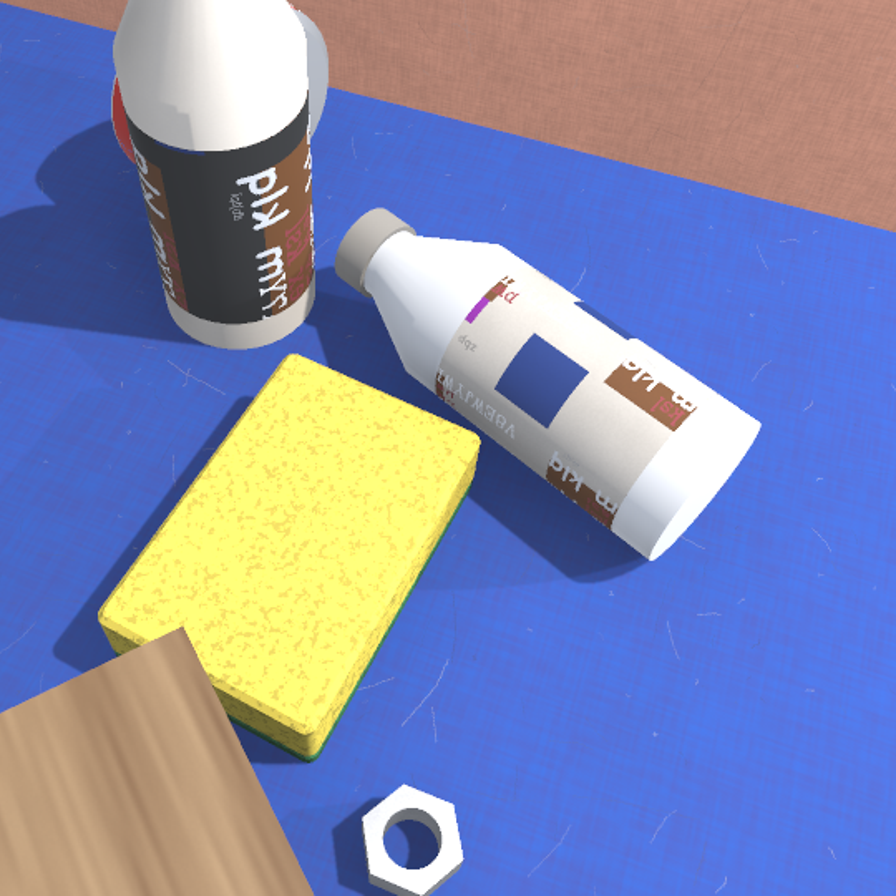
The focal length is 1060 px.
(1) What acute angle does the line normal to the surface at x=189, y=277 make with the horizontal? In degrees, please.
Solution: 0
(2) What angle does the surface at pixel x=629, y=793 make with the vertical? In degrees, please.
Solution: 90
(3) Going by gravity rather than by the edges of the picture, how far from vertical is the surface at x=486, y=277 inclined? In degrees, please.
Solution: 88
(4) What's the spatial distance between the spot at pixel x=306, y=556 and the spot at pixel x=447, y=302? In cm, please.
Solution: 9.6
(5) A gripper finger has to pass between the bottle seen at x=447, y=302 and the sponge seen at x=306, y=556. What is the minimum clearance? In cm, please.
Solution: 0.7
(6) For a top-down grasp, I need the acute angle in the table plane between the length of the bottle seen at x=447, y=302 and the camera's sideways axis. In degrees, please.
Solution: 42
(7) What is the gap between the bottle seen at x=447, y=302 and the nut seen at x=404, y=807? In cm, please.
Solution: 9.8
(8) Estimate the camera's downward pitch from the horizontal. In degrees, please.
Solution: 57
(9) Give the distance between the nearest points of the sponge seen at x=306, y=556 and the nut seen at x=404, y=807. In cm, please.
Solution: 2.4
